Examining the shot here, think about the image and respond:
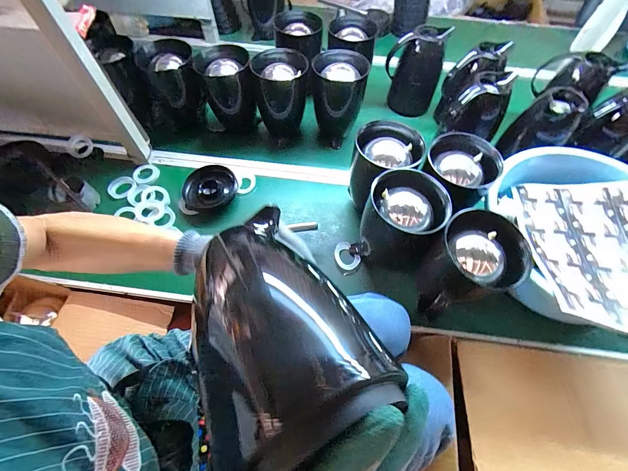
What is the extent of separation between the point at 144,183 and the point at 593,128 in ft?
3.393

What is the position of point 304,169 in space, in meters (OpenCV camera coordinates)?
(-0.024, -0.166, 0.738)

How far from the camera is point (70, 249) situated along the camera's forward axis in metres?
0.330

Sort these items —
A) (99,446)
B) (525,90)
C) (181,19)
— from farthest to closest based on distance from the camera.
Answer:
(181,19)
(525,90)
(99,446)

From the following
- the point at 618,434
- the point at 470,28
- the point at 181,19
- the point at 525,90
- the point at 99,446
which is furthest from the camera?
the point at 470,28

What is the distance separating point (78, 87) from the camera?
23.54 inches

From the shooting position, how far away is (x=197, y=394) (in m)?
0.392

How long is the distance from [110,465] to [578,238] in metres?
0.763

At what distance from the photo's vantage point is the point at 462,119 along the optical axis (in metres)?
0.663

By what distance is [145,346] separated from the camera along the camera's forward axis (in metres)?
0.453

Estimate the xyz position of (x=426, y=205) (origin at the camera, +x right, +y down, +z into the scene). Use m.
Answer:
(0.193, -0.052, 0.501)

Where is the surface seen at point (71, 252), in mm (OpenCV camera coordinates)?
(-275, 19, 333)

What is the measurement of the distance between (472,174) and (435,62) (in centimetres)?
46.0

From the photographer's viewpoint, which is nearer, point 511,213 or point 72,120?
point 511,213

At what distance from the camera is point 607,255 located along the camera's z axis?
0.523 meters

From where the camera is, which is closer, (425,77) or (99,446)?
(99,446)

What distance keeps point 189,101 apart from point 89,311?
539mm

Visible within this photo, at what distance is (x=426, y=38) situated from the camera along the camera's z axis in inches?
29.25

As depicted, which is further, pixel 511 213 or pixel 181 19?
pixel 181 19

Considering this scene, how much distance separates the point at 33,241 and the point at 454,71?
0.862m

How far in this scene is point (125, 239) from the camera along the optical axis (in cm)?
33.1

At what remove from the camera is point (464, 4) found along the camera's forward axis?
4.769ft

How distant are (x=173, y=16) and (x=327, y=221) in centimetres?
95.7
